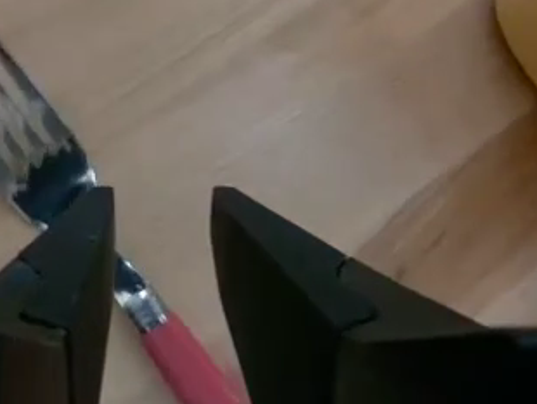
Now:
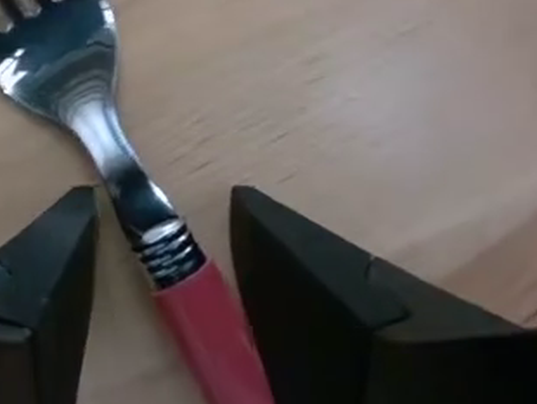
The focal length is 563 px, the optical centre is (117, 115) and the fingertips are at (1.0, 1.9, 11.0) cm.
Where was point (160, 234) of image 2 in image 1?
[138, 296]
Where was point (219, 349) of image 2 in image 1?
[190, 374]
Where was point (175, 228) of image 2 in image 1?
[148, 292]
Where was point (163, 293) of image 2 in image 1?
[147, 334]
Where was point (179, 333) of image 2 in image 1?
[159, 363]
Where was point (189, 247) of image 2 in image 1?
[160, 304]
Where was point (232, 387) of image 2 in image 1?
[204, 400]
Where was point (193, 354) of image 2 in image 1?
[172, 377]
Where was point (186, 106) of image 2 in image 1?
[141, 210]
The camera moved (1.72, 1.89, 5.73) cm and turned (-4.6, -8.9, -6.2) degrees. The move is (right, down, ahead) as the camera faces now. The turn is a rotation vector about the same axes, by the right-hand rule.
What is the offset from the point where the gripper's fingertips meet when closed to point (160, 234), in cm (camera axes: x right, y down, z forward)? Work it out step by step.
In image 1: (138, 296)
Lens distortion: small
Without the rotation = (138, 296) rotated by (4.6, 8.9, 6.2) degrees = (208, 256)
Disparity in x = 208 - 160 = 48 px
Pixels from centre = 208 - 117 = 91 px
Depth = (focal length * move right - pixels from centre * move ahead) / disparity = (563 * 1.72 - 91 * 5.73) / 48 = (968.36 - 521.43) / 48 = 446.93 / 48 = 9.3 cm
Right of the camera = (x - centre x) * depth / focal length = (160 - 117) * 9.3 / 563 = 0.7 cm
Down from the camera = (y - centre y) * depth / focal length = (234 - 115) * 9.3 / 563 = 2.0 cm
Offset = (right, down, depth) - fingertips = (0.7, 2.0, 9.3) - (1.0, 1.9, 11.0) = (-0.3, 0.1, -1.7) cm
Between the fingers? yes
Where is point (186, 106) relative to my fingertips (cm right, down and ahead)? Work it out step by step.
In image 1: (141, 210)
Lens distortion: small
Without the rotation = (141, 210) rotated by (4.6, 8.9, 6.2) degrees = (221, 172)
Disparity in y = 172 - 106 = 66 px
Pixels from centre = 172 - 115 = 57 px
Depth = (focal length * move down - pixels from centre * move ahead) / disparity = (563 * 1.89 - 57 * 5.73) / 66 = (1064.07 - 326.61) / 66 = 737.46 / 66 = 11.2 cm
Right of the camera = (x - centre x) * depth / focal length = (186 - 117) * 11.2 / 563 = 1.4 cm
Down from the camera = (y - centre y) * depth / focal length = (106 - 115) * 11.2 / 563 = -0.2 cm
Offset = (right, down, depth) - fingertips = (1.4, -0.2, 11.2) - (1.0, 1.9, 11.0) = (0.4, -2.1, 0.2) cm
Between the fingers? no
